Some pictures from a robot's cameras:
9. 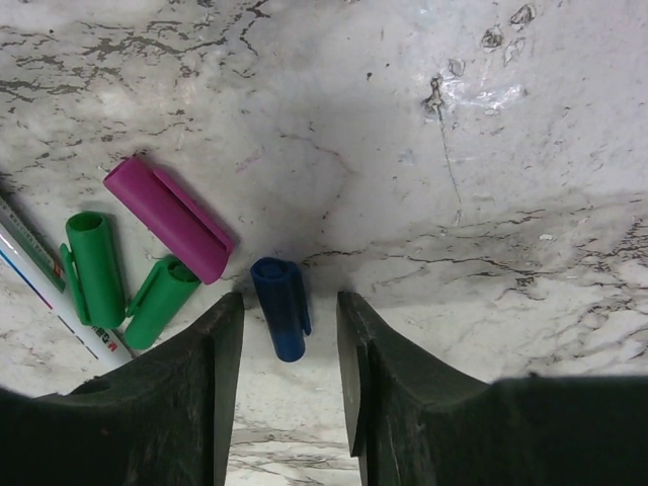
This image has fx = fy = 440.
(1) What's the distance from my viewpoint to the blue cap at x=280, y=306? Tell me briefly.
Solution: Estimated at 13.7 centimeters.
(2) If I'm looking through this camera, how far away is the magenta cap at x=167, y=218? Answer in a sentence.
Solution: It's about 11.8 centimeters away.
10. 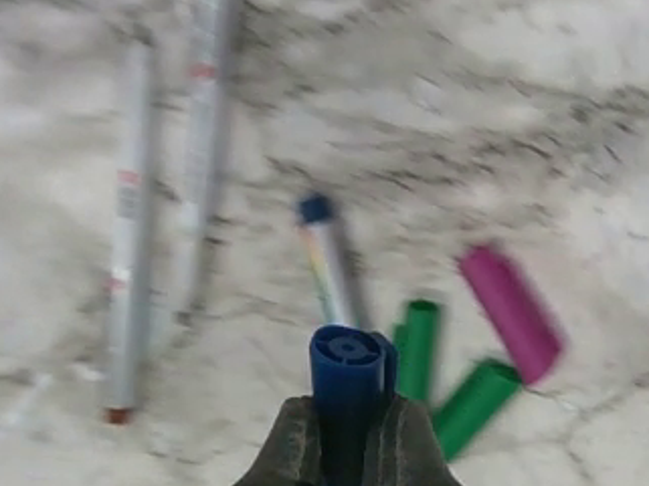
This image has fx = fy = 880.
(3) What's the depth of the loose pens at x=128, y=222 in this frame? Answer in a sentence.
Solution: I'd say 28.5 centimeters.
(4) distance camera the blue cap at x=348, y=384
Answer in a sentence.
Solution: It's about 13.3 centimeters away.
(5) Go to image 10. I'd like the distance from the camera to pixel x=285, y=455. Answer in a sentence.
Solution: That's 11.3 centimeters.
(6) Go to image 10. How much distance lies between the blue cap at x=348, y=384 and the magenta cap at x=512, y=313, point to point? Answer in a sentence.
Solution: I'd say 12.0 centimeters.
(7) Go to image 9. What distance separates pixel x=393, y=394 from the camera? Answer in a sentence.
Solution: I'd say 6.4 centimeters.
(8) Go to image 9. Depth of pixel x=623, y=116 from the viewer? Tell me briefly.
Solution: Somewhere near 11.1 centimeters.
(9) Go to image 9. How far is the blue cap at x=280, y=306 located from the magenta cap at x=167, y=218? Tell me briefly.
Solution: ~4.3 centimeters
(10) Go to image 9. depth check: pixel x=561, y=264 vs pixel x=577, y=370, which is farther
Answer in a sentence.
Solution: That would be pixel x=577, y=370.
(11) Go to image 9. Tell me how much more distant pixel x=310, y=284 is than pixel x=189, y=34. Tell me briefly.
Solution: Roughly 4.7 centimeters farther from the camera.
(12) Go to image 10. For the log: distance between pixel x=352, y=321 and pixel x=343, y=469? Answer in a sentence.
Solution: I'd say 14.6 centimeters.
